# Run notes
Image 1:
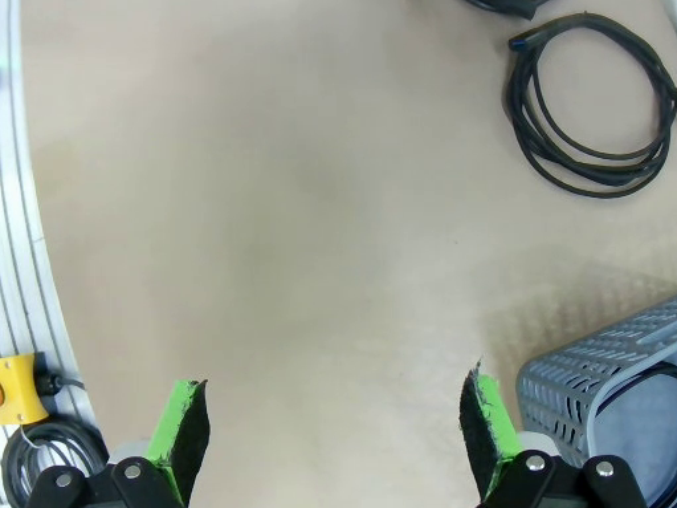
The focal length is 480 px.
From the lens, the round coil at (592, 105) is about 13.4 inches away.
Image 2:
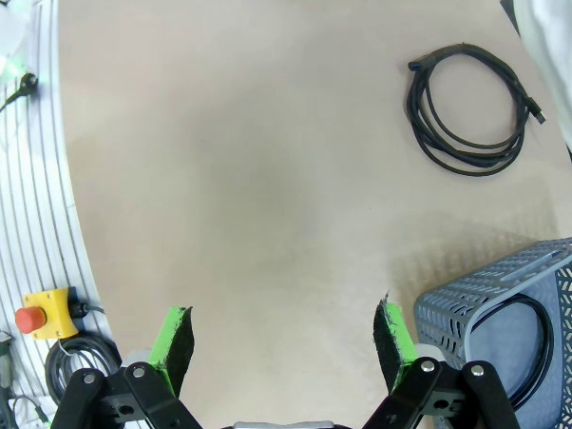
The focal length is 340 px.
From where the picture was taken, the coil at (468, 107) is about 13.4 inches away.
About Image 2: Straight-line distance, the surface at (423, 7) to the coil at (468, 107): 5.5 inches.
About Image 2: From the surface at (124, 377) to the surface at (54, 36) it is 26.7 inches.
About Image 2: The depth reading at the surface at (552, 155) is 13.3 inches.
